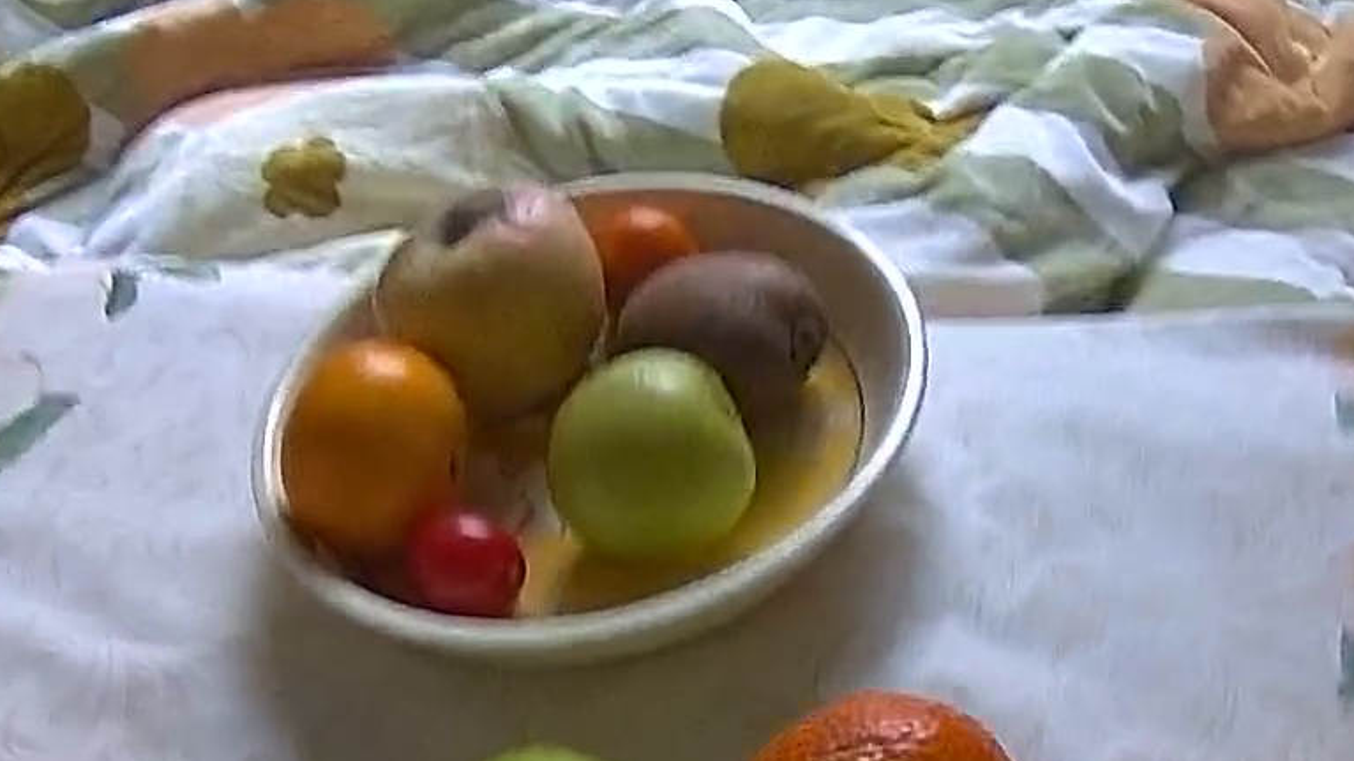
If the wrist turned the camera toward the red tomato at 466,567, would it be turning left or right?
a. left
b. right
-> a
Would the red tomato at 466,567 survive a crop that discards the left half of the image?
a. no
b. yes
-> a
